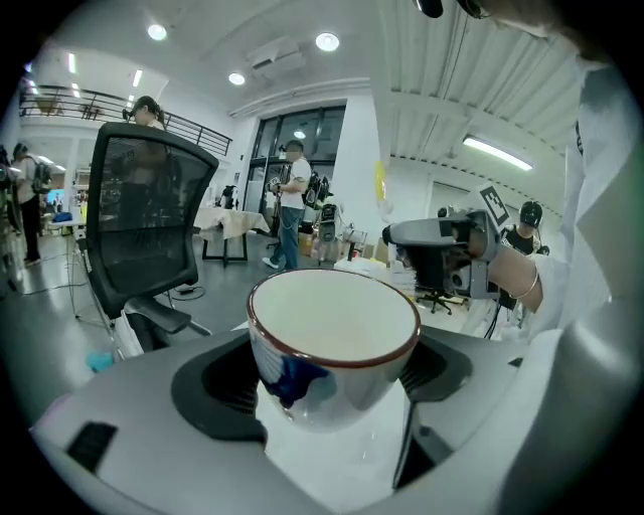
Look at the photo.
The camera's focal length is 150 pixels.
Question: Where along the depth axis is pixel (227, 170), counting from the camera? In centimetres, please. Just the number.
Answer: 470.4

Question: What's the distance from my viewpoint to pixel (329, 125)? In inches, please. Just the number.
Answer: 146.0

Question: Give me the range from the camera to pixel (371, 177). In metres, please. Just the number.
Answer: 3.283

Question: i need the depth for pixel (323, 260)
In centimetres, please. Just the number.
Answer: 325.7

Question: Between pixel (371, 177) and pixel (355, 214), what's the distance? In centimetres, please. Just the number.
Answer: 97.6

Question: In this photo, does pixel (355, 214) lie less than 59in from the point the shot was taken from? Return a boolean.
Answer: False

